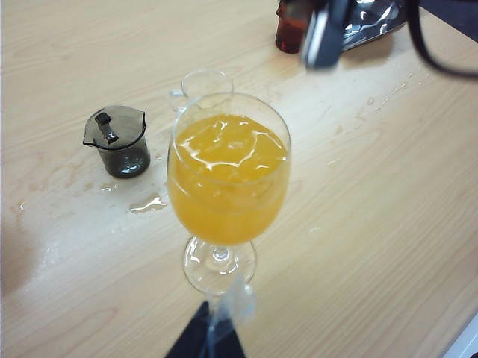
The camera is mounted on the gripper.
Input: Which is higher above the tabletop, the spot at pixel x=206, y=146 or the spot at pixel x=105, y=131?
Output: spot at pixel x=206, y=146
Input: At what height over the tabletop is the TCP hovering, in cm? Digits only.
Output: 24.0
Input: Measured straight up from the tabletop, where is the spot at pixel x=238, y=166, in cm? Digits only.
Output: 19.0
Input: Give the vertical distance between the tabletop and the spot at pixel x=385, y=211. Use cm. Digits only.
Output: 0.0
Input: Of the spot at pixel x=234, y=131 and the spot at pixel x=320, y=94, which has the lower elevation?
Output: spot at pixel x=320, y=94
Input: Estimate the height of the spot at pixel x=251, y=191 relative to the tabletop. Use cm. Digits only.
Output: 19.3
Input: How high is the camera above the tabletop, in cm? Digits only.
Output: 34.1
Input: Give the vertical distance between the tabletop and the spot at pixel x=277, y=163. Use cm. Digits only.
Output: 19.0
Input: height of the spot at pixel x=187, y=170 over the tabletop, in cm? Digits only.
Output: 19.5
